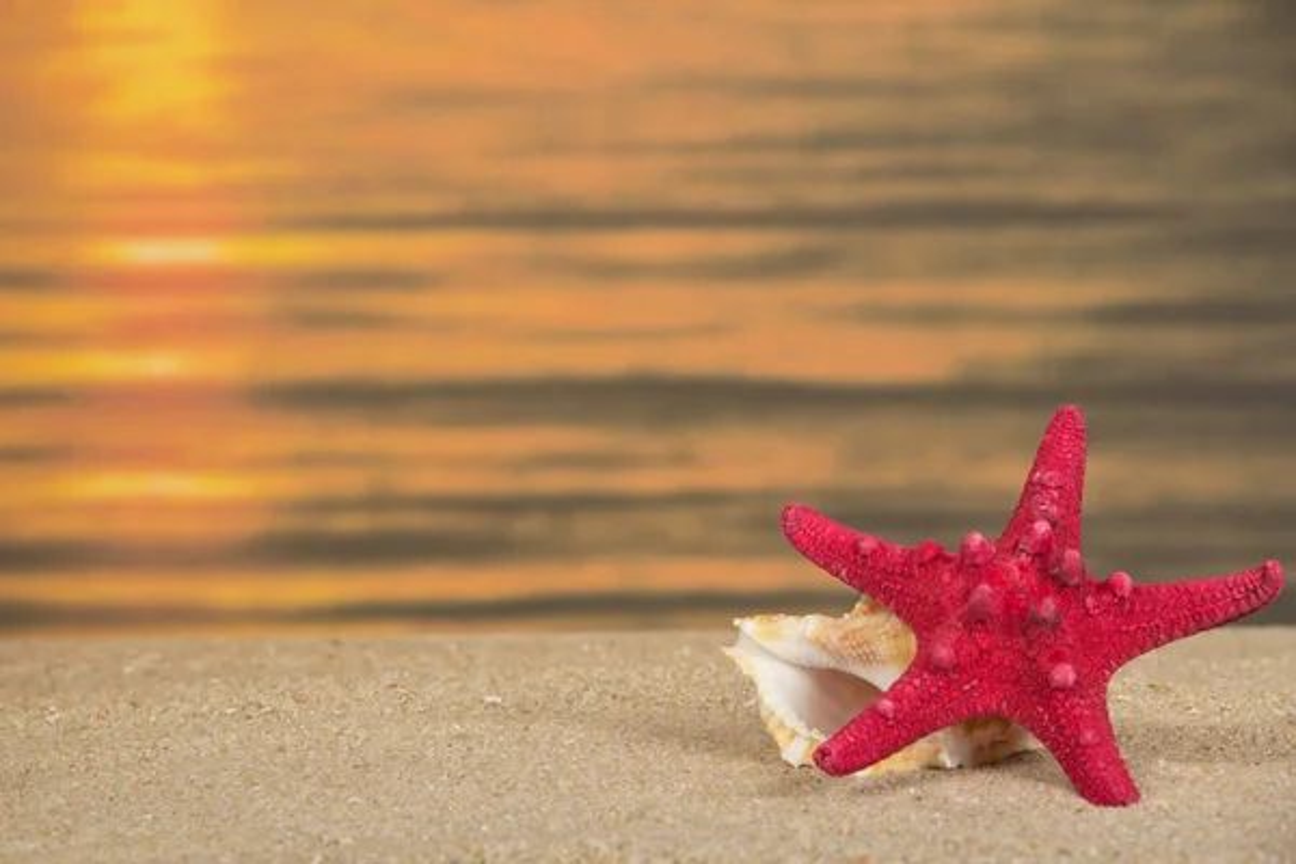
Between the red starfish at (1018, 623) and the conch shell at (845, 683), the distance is 5 cm.
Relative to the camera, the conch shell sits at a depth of 53 cm.
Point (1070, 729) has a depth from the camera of 49 cm.
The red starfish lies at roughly 49 cm from the camera.
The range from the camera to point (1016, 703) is 50 cm.
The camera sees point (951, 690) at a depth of 49 cm.
